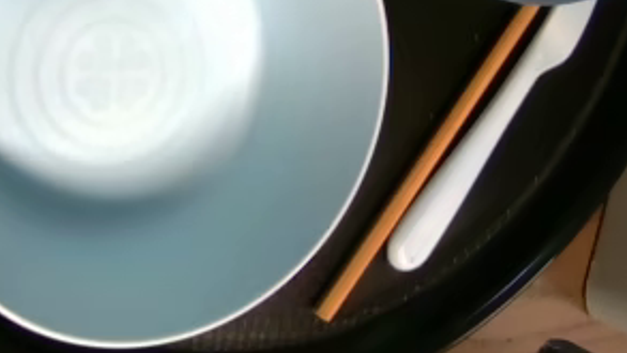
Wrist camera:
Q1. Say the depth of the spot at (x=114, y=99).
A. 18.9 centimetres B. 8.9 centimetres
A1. A

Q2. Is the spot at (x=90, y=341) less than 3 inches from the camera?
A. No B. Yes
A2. A

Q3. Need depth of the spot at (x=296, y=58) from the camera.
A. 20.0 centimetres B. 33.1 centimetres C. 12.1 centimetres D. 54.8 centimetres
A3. A

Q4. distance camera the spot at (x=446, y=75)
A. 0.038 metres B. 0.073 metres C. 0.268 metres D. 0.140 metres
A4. C

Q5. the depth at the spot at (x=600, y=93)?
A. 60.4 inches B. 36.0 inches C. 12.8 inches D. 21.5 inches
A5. C

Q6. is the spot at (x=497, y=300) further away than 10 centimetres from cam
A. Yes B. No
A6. A

